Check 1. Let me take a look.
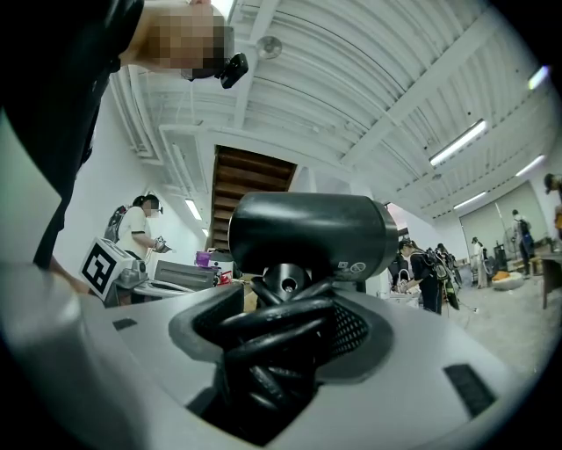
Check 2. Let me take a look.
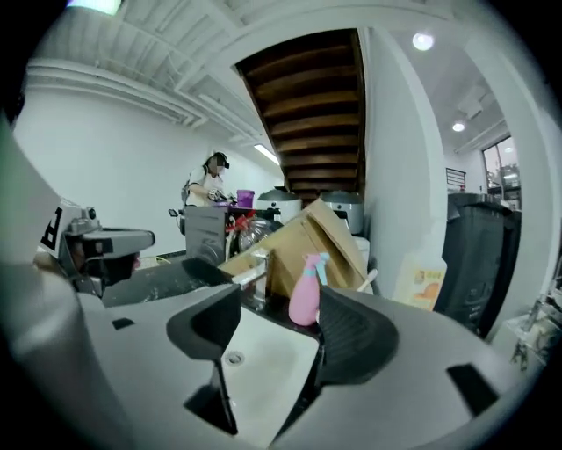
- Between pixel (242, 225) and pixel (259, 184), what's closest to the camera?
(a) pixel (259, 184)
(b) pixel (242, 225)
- b
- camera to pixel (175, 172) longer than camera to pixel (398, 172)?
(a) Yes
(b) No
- a
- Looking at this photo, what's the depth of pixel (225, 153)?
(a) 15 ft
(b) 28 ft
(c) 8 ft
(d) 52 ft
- c
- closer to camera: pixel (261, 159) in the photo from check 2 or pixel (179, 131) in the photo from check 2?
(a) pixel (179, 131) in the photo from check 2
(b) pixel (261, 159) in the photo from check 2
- a
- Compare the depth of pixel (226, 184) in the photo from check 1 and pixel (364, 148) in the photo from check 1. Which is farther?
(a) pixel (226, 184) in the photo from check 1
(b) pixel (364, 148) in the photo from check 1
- a
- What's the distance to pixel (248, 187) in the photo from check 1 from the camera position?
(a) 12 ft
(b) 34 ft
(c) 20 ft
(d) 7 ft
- d
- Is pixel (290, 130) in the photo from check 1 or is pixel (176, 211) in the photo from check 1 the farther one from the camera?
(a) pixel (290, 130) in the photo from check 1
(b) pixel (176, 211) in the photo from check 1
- b
